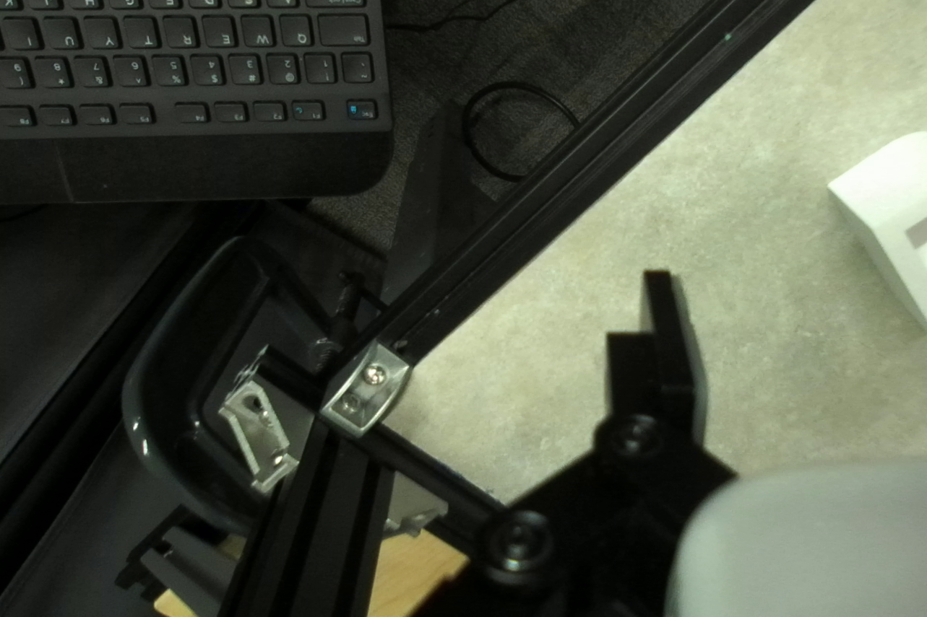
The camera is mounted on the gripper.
Width across the silver bracket at (x=368, y=390), please. Give it in cm.
2.1cm.

The silver bracket at (x=368, y=390) and the black keyboard at (x=119, y=55): which of them is farther from the lens?
The black keyboard.

What is the true length of the silver bracket at (x=368, y=390), not its size in pixels (cm)?
3.7cm.

